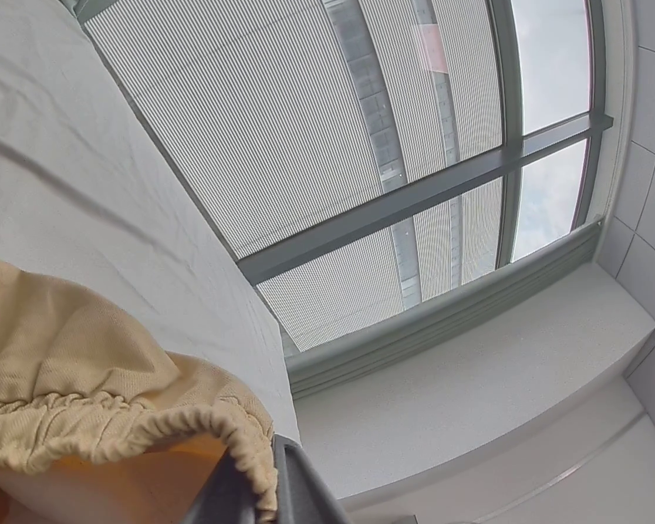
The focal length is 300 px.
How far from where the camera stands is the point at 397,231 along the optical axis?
1.602 meters

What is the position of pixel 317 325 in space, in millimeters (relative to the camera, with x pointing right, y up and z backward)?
(-53, -383, -1836)

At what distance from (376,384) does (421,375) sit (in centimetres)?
32.2

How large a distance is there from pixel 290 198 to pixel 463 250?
1.136 m

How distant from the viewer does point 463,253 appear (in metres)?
1.887

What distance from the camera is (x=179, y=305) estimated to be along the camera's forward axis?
0.650 metres

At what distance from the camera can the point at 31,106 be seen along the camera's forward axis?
1.112ft

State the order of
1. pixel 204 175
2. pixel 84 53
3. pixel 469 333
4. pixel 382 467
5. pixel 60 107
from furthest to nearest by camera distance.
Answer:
pixel 469 333
pixel 382 467
pixel 204 175
pixel 84 53
pixel 60 107

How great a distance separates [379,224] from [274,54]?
880mm

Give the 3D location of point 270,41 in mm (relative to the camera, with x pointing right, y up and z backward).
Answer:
(-168, 808, -962)

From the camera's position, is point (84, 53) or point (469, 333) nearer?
point (84, 53)

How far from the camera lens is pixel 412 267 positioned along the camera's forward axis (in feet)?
5.898

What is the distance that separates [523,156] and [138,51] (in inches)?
73.37

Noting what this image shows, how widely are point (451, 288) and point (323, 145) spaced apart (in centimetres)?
131.1

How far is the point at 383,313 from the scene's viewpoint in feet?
6.422

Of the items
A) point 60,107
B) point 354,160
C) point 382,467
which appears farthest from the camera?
point 382,467

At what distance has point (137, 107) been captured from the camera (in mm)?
912

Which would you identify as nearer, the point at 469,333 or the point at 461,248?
the point at 461,248

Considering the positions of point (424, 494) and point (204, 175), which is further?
point (424, 494)

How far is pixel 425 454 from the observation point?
1.681m

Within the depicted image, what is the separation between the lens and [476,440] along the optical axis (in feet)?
5.473

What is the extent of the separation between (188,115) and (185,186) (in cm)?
29.8

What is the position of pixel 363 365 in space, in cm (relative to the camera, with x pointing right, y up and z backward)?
(26.0, -69.3, -202.4)
